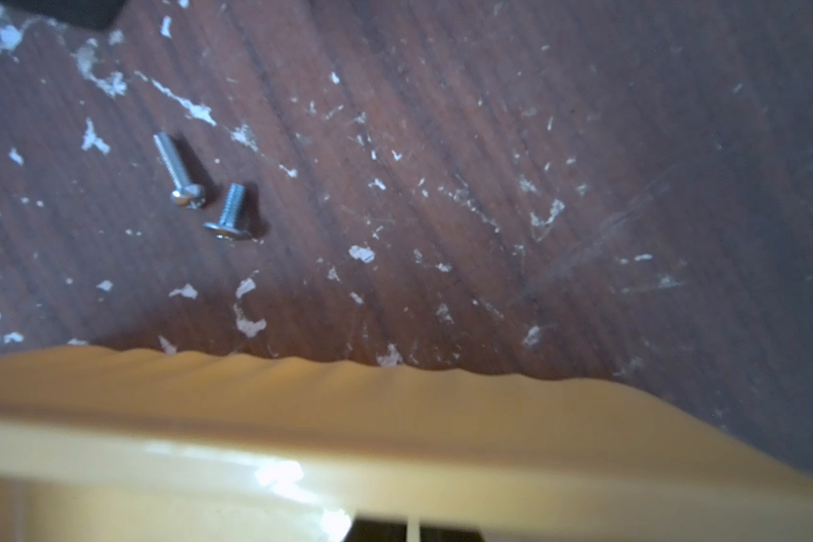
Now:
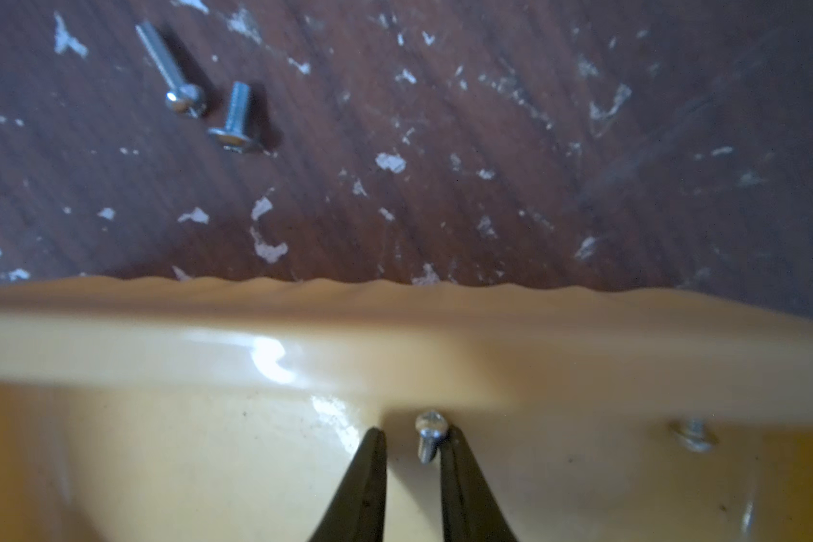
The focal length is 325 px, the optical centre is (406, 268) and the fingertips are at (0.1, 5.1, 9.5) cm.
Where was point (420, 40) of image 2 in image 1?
[390, 156]
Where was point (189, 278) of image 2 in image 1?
[173, 349]
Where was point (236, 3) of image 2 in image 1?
[239, 120]
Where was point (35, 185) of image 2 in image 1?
[44, 258]
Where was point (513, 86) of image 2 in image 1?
[466, 196]
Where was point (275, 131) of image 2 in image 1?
[263, 223]
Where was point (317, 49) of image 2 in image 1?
[304, 158]
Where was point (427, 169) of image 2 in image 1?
[393, 261]
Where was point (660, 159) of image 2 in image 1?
[592, 261]
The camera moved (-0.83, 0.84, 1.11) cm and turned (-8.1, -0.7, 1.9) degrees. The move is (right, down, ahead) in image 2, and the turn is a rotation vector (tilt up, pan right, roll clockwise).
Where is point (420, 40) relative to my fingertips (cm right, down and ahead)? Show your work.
Match in image 1: (390, 156)
Lens distortion: small
Without the rotation = (390, 156) rotated by (8.1, 0.7, -1.9) degrees = (388, 102)
Disparity in y = 102 - 40 = 62 px
Pixels from centre = 102 - 268 = -166 px
Depth = (focal length * move down - pixels from centre * move ahead) / disparity = (325 * 0.84 - (-166) * 1.11) / 62 = (273 - (-184.26)) / 62 = 457.26 / 62 = 7.4 cm
Right of the camera ~ 0.3 cm
Down from the camera ~ -4.8 cm
Offset = (right, down, depth) - fingertips = (0.3, -4.8, 7.4) - (0.1, 5.1, 9.5) = (0.2, -9.9, -2.1) cm
Between the fingers? no
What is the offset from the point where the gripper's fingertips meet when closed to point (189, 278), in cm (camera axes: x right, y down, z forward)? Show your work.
Match in image 1: (173, 349)
Lens distortion: small, but non-square pixels can throw off triangulation
Depth by eye ~ 9.6 cm
Right of the camera = (x - centre x) * depth / focal length = (189 - 406) * 9.6 / 325 = -6.4 cm
Down from the camera = (y - centre y) * depth / focal length = (278 - 268) * 9.6 / 325 = 0.3 cm
Offset = (right, down, depth) - fingertips = (-6.4, 0.3, 9.6) - (0.1, 5.1, 9.5) = (-6.5, -4.8, 0.1) cm
Between the fingers? no
